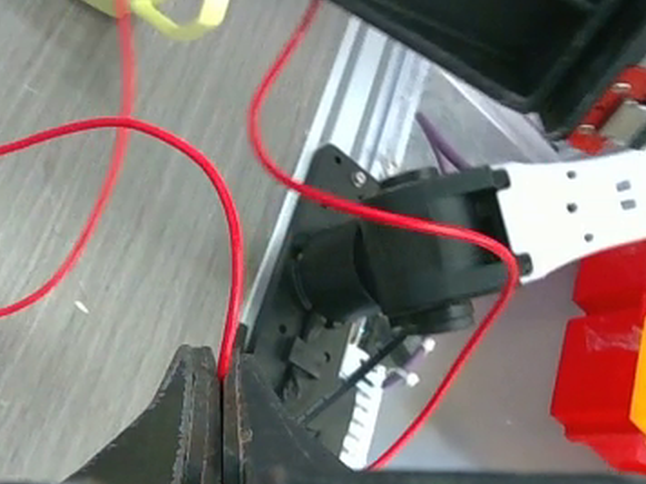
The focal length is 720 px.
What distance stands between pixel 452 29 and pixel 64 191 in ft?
0.929

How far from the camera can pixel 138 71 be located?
0.437 meters

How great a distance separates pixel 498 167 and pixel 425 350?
7.81 inches

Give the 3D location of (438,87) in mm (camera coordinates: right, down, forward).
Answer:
(98, -134, 644)

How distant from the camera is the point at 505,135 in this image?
0.698 metres

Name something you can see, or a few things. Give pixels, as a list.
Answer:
- red cable (127, 125)

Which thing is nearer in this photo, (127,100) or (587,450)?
(127,100)

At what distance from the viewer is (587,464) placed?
656 millimetres

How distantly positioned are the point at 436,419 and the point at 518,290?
0.163 meters

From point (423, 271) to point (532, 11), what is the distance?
23.0 cm

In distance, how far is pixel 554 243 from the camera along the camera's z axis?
1.259ft

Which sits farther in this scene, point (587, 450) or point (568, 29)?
point (587, 450)

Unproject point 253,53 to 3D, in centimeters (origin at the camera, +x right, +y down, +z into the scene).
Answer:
(-5.0, -13.3, 50.6)

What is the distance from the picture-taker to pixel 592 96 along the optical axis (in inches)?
5.80

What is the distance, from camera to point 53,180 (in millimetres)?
381

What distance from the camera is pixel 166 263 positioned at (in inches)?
16.42

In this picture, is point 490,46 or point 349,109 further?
point 349,109

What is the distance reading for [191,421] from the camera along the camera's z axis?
0.095 meters
